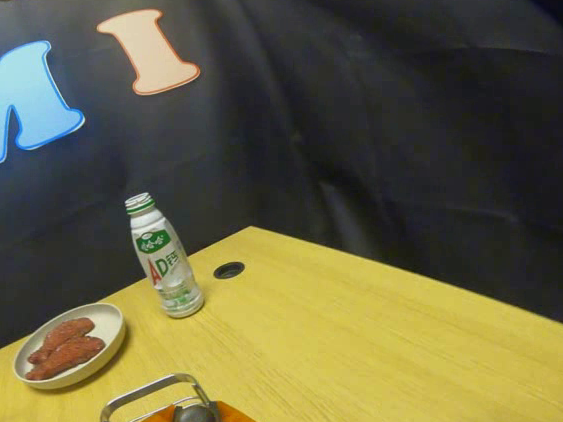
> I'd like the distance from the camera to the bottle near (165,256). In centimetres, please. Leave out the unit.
38.4
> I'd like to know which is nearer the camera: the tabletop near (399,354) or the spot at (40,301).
tabletop near (399,354)
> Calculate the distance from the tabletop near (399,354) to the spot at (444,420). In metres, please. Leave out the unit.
0.092
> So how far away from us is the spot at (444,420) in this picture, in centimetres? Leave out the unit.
16.9
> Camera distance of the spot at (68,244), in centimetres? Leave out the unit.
54.1
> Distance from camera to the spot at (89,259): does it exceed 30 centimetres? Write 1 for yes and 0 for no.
1
